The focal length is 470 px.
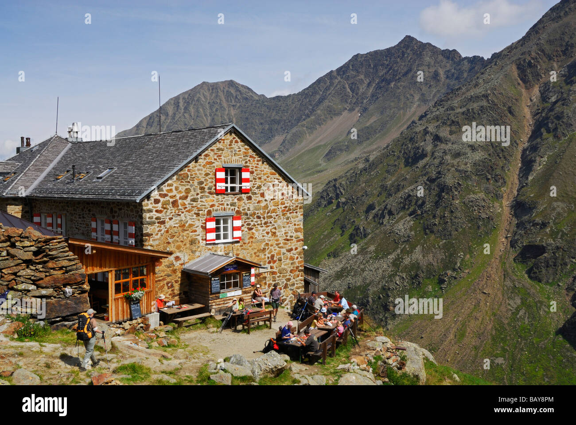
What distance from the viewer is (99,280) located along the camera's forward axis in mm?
20000

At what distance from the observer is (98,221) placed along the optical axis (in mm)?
21734

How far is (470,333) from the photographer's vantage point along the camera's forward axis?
76688 millimetres

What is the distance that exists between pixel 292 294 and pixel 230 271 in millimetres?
5536

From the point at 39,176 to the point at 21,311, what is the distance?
1799 centimetres

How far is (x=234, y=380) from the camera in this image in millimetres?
11305

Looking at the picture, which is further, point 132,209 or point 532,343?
point 532,343

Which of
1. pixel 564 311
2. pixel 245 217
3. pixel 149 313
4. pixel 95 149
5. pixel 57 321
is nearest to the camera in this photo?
pixel 57 321

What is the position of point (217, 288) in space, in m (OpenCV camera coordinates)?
(-2.98, 3.20, 19.86)

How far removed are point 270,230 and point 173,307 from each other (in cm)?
652

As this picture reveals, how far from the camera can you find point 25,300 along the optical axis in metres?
12.4

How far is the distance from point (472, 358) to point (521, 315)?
47.0 ft

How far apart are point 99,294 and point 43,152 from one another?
15788 mm

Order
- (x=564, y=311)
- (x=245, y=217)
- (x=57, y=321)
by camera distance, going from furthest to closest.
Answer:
(x=564, y=311) > (x=245, y=217) > (x=57, y=321)

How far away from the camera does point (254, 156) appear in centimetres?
2302

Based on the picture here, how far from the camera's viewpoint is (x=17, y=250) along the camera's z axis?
12.2 meters

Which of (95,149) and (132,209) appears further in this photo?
(95,149)

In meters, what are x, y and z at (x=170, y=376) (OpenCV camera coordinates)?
(-2.76, 3.85, 11.05)

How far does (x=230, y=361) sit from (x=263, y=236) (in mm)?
11055

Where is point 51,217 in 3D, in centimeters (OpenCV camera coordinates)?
(-1247, 25, 2488)

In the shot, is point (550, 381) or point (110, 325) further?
point (550, 381)

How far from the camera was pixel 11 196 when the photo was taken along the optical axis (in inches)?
1003

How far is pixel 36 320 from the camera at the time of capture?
1241 centimetres
